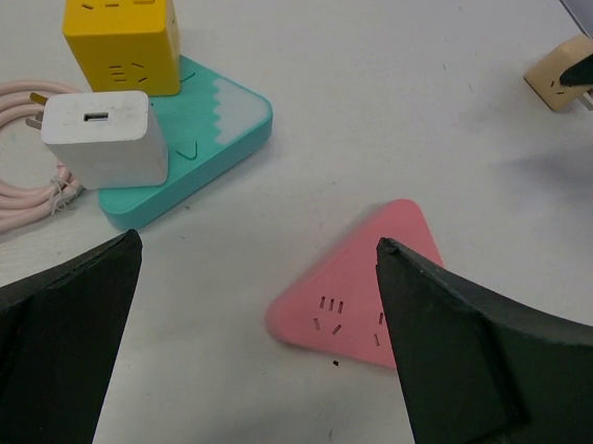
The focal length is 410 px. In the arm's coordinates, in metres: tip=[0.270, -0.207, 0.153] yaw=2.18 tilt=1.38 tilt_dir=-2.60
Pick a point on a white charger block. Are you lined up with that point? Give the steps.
White charger block: at (104, 136)
Spot straight below the gripper: (200, 319)
Offset right in the image ≈ -0.068 m
Offset up in the image ≈ 0.070 m
Image right, in the arm's axes = (cos(yaw), sin(yaw)) = (cos(2.18), sin(2.18)) = (-0.572, 0.820)
Image up, in the arm's axes = (-sin(yaw), cos(yaw)) = (-0.820, -0.572)
Move = offset right * image right + offset up * image up = -0.068 * (-0.572, 0.820) + 0.070 * (-0.820, -0.572) = (-0.019, -0.096) m
Goal = tip + move = (0.270, -0.207) + (-0.019, -0.096) = (0.251, -0.303) m
Distance to move = sqrt((-0.019)^2 + (-0.096)^2) = 0.098 m
Lined up (within 0.02 m)? 0.098 >= 0.02, so no
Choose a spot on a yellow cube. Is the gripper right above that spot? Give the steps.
Yellow cube: at (119, 27)
Spot straight below the gripper: (200, 319)
Offset right in the image ≈ -0.075 m
Offset up in the image ≈ 0.143 m
Image right, in the arm's axes = (cos(yaw), sin(yaw)) = (cos(2.18), sin(2.18)) = (-0.572, 0.820)
Image up, in the arm's axes = (-sin(yaw), cos(yaw)) = (-0.820, -0.572)
Move = offset right * image right + offset up * image up = -0.075 * (-0.572, 0.820) + 0.143 * (-0.820, -0.572) = (-0.074, -0.143) m
Goal = tip + move = (0.270, -0.207) + (-0.074, -0.143) = (0.196, -0.350) m
Distance to move = sqrt((-0.074)^2 + (-0.143)^2) = 0.161 m
Lined up (within 0.02 m)? 0.161 >= 0.02, so no
